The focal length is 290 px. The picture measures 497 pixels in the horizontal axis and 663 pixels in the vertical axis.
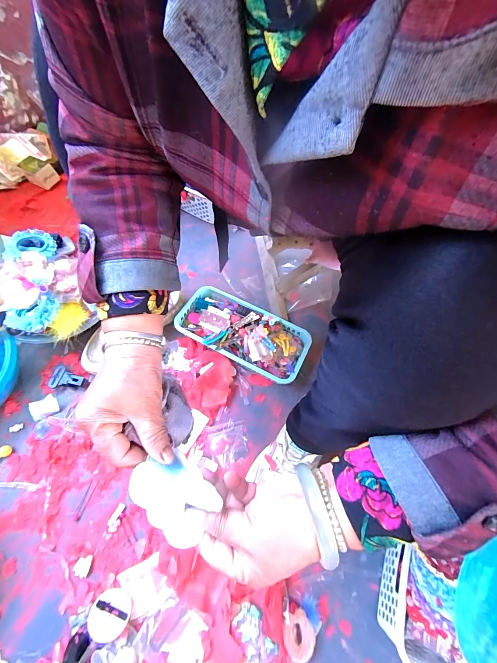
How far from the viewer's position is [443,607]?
0.353 meters

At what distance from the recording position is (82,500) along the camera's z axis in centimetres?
47.9

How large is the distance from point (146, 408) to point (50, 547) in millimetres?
392

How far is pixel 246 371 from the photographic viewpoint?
1.949ft

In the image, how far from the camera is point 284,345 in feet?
1.871

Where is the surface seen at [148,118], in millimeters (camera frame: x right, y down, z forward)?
(-75, -160, 216)

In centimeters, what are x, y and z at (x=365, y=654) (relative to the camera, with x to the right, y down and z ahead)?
(16.0, 44.0, 40.4)

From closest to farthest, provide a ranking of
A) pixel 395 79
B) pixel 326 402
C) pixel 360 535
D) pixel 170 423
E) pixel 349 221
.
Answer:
pixel 395 79, pixel 349 221, pixel 360 535, pixel 170 423, pixel 326 402

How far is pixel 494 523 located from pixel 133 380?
274 millimetres

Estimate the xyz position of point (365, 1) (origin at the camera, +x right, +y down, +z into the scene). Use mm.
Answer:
(44, -123, 106)

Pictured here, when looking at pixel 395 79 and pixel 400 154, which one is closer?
pixel 395 79

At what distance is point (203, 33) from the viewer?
4.60 inches

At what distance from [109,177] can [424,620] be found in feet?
2.028

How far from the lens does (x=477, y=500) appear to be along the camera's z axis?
197 millimetres

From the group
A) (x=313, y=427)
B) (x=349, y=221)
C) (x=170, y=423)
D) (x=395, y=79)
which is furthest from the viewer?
(x=313, y=427)

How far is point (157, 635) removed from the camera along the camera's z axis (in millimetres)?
400

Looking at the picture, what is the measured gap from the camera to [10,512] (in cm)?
46.6

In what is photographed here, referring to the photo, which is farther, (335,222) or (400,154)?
(335,222)

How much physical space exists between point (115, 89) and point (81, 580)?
59.8 centimetres

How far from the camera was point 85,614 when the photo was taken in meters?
0.401

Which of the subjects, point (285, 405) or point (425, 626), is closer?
point (425, 626)

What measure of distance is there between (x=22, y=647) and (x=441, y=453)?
0.582 meters

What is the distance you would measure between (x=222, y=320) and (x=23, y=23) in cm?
100.6
